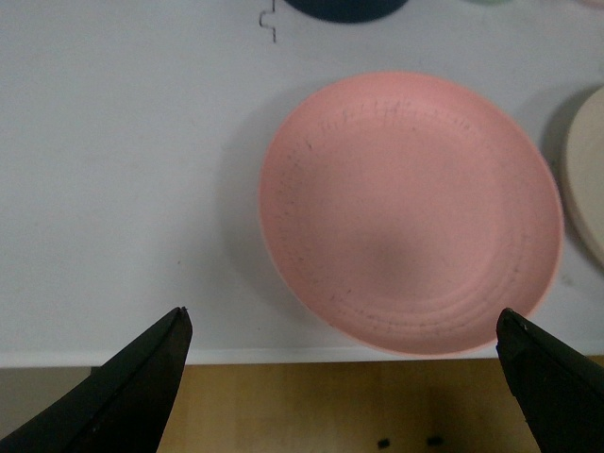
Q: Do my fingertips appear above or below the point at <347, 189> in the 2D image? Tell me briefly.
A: In the 2D image, the fingertips are below the point at <347, 189>.
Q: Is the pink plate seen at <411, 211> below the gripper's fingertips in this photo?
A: No.
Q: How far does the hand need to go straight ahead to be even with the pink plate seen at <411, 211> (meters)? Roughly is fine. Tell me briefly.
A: Close to 0.19 m.
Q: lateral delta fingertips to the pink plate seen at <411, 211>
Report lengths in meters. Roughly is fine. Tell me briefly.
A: 0.08 m right, roughly.
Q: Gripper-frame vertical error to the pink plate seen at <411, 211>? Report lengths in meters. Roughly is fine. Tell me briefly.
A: Move the gripper 0.07 m down.
